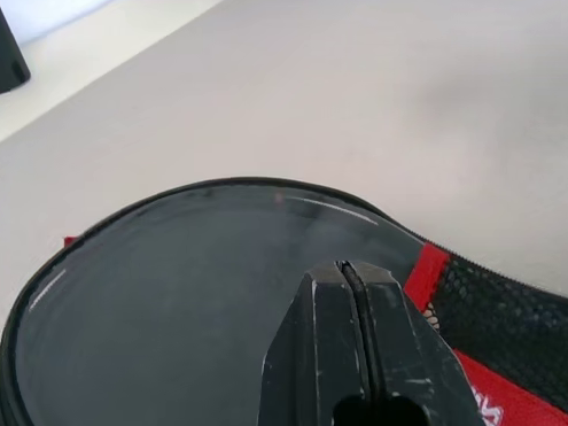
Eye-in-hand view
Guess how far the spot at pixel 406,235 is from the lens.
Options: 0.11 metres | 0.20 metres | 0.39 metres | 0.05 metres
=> 0.20 metres
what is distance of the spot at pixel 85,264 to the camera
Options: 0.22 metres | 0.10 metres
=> 0.22 metres
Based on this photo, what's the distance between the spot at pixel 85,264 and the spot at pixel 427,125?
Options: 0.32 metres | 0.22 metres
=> 0.22 metres
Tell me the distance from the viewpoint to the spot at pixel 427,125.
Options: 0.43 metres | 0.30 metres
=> 0.30 metres
